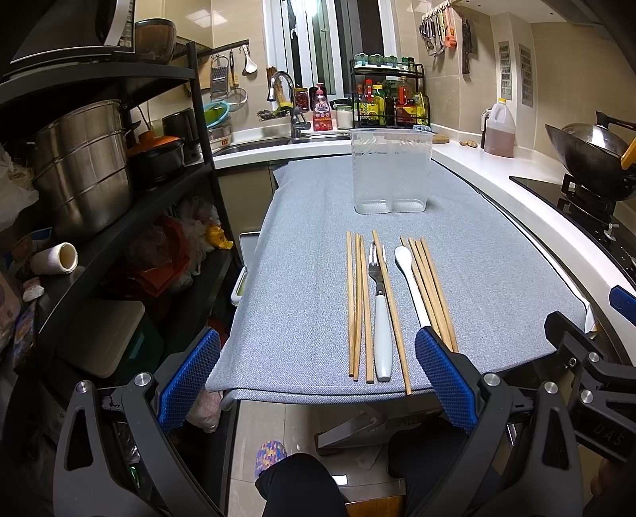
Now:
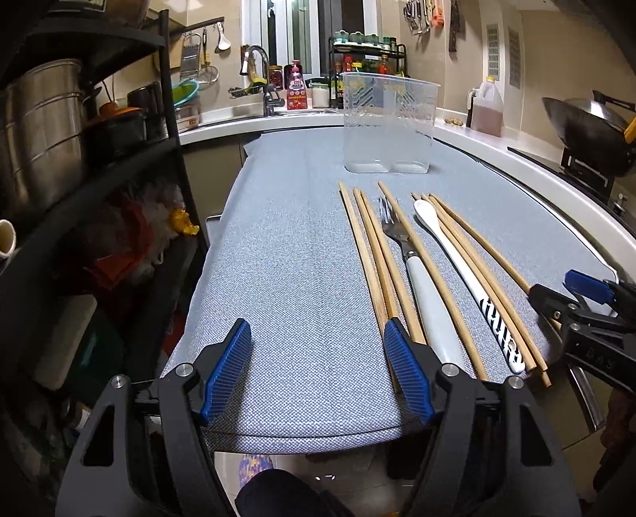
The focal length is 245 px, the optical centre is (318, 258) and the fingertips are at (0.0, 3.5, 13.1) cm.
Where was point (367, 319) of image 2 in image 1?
[341, 334]
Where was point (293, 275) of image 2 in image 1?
[301, 304]
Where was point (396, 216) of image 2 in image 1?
[379, 261]
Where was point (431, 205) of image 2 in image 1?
[409, 251]
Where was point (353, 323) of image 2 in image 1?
[332, 336]
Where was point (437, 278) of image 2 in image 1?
[393, 312]
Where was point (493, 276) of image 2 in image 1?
[440, 309]
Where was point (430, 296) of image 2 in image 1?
[383, 325]
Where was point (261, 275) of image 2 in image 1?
[282, 303]
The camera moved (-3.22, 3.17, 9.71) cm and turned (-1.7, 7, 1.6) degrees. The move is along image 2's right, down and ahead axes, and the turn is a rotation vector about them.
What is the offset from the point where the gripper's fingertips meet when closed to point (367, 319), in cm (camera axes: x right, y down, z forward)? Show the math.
Same point in image 1: (341, 334)
Lens distortion: small
With the camera's turn undone = (341, 334) rotated by (1.7, -7, -1.6) degrees = (313, 326)
Disparity in x = 313 − 367 = -54 px
Pixels from centre = 313 − 318 = -5 px
Depth = (focal length × move right − pixels from centre × move ahead) ÷ disparity = (245 × (-3.22) − (-5) × 9.71) ÷ (-54) = (-788.9 − (-48.55)) ÷ (-54) = -740.35 ÷ (-54) = 13.7 cm
Right of the camera = (x − centre x) × depth ÷ focal length = (367 − 318) × 13.7 ÷ 245 = 2.7 cm
Down from the camera = (y − centre y) × depth ÷ focal length = (319 − 258) × 13.7 ÷ 245 = 3.4 cm
Offset = (right, down, depth) − fingertips = (2.7, 3.4, 13.7) − (0.0, 3.5, 13.1) = (2.7, -0.1, 0.6) cm
Would the fingertips close on that exact spot? maybe
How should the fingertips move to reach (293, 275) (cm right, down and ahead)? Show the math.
Same point in image 1: (301, 304)
Lens distortion: small
With the camera's turn undone = (301, 304) rotated by (1.7, -7, -1.6) degrees = (272, 298)
Disparity in y = 298 − 275 = 23 px
Pixels from centre = 298 − 258 = 40 px
Depth = (focal length × move down − pixels from centre × move ahead) ÷ disparity = (245 × 3.17 − 40 × 9.71) ÷ 23 = (776.65 − 388.4) ÷ 23 = 388.25 ÷ 23 = 16.9 cm
Right of the camera = (x − centre x) × depth ÷ focal length = (293 − 318) × 16.9 ÷ 245 = -1.7 cm
Down from the camera = (y − centre y) × depth ÷ focal length = (275 − 258) × 16.9 ÷ 245 = 1.2 cm
Offset = (right, down, depth) − fingertips = (-1.7, 1.2, 16.9) − (0.0, 3.5, 13.1) = (-1.7, -2.3, 3.8) cm
Would the fingertips close on that exact spot? no
